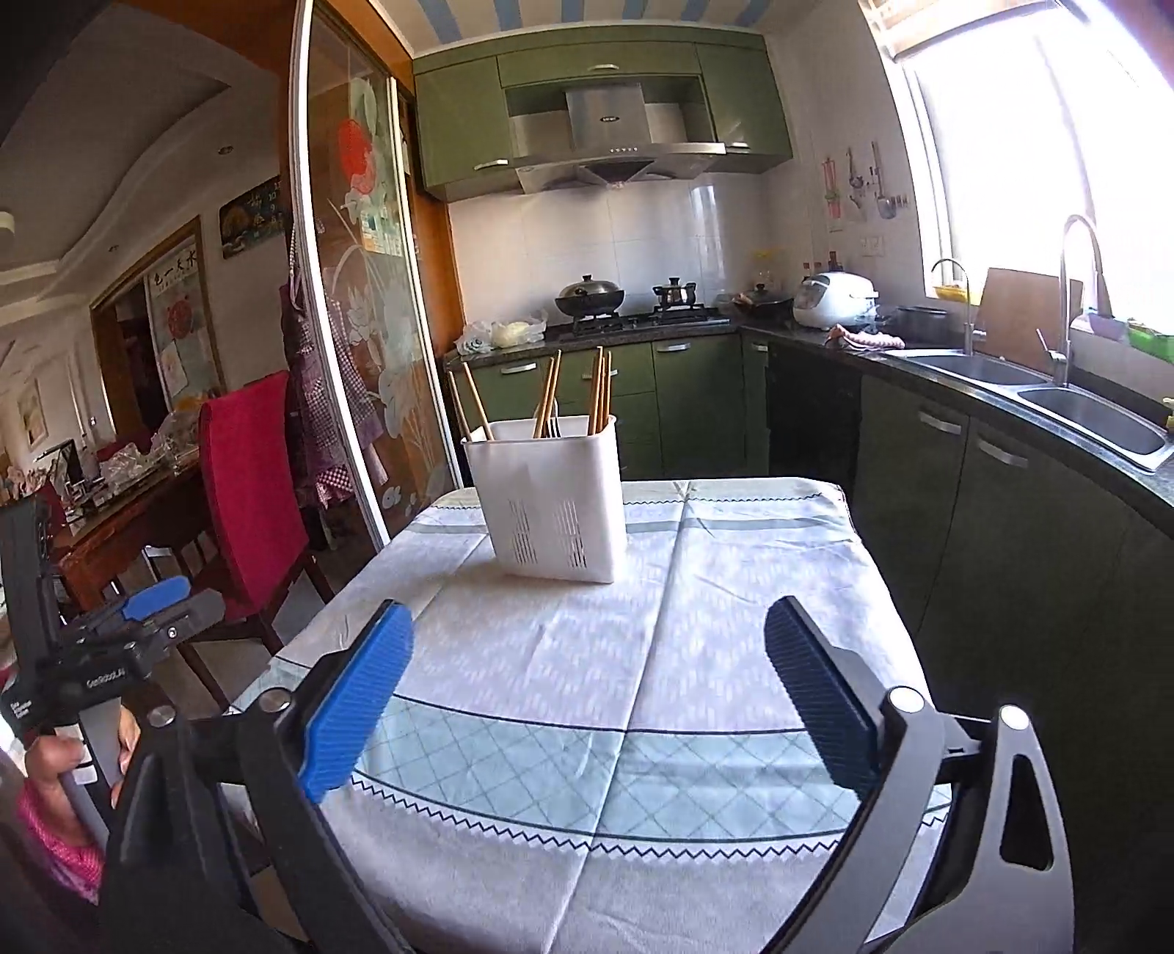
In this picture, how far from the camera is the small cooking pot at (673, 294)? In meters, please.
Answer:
1.970 meters.
